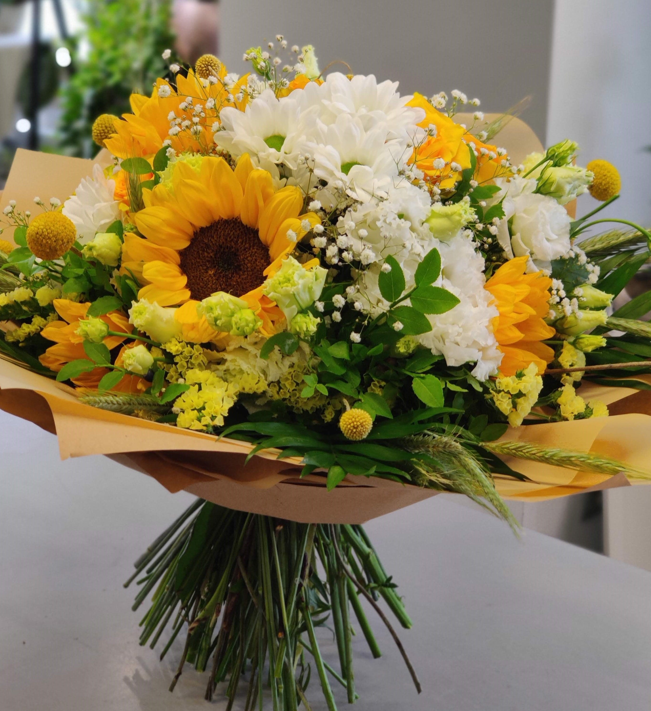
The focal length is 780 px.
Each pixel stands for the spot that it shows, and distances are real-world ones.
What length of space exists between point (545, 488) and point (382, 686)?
31 cm

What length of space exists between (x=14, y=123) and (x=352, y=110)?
14.4 feet

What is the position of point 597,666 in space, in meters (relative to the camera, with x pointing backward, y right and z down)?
(-0.79, 0.28, 0.32)

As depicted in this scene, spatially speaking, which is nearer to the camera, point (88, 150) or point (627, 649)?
point (627, 649)

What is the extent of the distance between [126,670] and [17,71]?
4430mm

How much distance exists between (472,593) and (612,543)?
788 mm

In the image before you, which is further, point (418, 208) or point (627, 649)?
point (627, 649)

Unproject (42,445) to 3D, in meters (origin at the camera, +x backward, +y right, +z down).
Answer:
(-1.27, -0.46, 0.14)

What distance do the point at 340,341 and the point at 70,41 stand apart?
14.8 ft

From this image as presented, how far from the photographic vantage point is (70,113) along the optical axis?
178 inches

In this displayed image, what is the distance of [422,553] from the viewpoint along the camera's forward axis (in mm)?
1017

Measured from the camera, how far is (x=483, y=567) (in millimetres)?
984

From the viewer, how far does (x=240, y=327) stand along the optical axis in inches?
21.2

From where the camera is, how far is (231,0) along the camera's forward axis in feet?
7.55

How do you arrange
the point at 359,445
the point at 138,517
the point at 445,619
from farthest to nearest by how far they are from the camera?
1. the point at 138,517
2. the point at 445,619
3. the point at 359,445

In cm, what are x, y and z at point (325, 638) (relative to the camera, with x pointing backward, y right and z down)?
(-83, 0, 30)

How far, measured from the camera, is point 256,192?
587mm

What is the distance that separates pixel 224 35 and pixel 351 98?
192 centimetres

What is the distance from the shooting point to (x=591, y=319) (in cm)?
65

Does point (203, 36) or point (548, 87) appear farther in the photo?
point (203, 36)

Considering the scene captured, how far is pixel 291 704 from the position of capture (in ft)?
2.28

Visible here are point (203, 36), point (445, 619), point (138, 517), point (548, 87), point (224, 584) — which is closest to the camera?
point (224, 584)

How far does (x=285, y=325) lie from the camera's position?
1.90 feet
